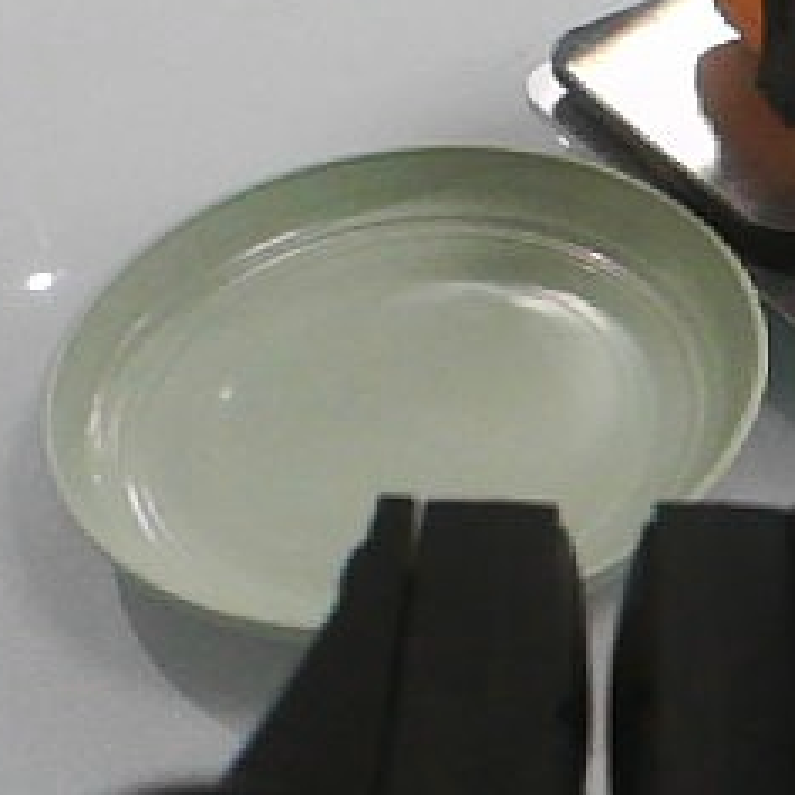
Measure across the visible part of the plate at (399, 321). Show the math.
Real size ≈ 19.4 cm
Edges: (49, 446), (758, 313)
Apparent size = sqrt((758 - 49)^2 + (446 - 313)^2) = 721 px
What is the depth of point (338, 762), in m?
0.09
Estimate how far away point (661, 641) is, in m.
0.10
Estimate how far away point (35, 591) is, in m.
0.43
